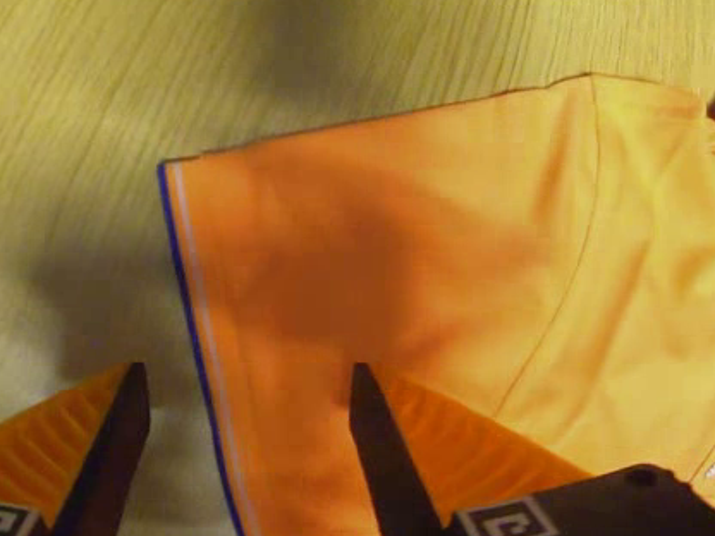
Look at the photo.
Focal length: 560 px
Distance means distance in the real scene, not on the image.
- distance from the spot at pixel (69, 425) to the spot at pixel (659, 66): 24.9 cm
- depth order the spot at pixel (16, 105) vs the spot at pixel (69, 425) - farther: the spot at pixel (16, 105)
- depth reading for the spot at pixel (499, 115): 17.6 cm
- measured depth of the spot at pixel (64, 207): 14.8 cm
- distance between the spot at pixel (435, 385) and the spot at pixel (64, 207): 13.4 cm
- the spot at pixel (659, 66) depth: 19.4 cm
